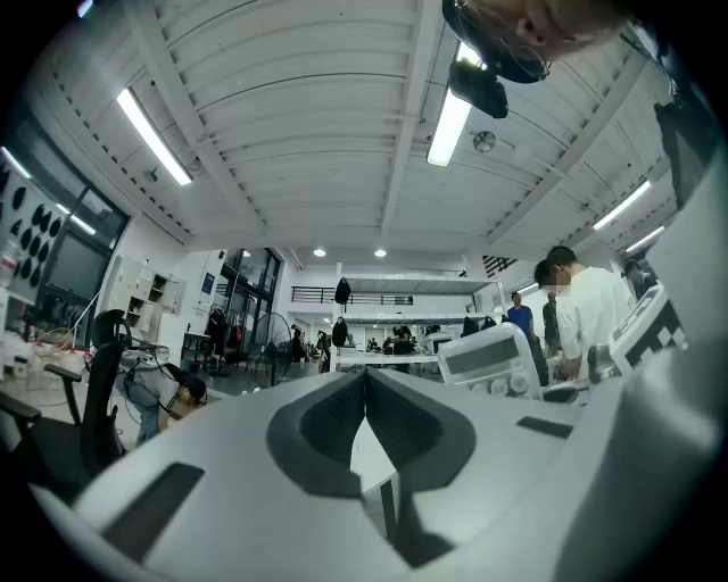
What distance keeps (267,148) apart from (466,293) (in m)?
3.07

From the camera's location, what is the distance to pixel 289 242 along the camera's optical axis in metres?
2.53

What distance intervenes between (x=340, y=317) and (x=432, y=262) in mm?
4491

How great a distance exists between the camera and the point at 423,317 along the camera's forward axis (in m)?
1.66

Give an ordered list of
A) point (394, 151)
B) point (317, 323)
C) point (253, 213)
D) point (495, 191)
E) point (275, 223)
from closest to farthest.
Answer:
point (394, 151) < point (495, 191) < point (253, 213) < point (275, 223) < point (317, 323)

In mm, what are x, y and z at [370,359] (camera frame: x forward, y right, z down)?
(1488, 60, 654)

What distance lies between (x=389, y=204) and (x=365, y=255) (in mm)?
3408

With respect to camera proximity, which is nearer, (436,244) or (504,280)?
(436,244)

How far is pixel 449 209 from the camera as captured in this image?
6.926 feet

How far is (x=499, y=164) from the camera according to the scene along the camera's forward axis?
4.350 ft

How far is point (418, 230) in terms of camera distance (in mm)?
2600

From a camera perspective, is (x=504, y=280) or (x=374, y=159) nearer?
(x=374, y=159)

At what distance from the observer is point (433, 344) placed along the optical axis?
5.606ft

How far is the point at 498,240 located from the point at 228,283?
6395 millimetres

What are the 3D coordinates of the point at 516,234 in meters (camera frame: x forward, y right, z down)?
(2.361, 2.707, -0.944)

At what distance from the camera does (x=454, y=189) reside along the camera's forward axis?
1.78 m

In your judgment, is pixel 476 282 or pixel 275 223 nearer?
pixel 476 282

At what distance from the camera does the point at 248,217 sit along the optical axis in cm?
201.7

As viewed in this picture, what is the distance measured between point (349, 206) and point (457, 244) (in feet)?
6.09

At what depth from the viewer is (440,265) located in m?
5.13

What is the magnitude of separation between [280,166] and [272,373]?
86.57 inches

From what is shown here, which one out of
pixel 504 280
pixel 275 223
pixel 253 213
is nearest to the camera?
pixel 253 213

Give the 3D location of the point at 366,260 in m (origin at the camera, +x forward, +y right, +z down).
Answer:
(5.311, 0.100, -0.853)
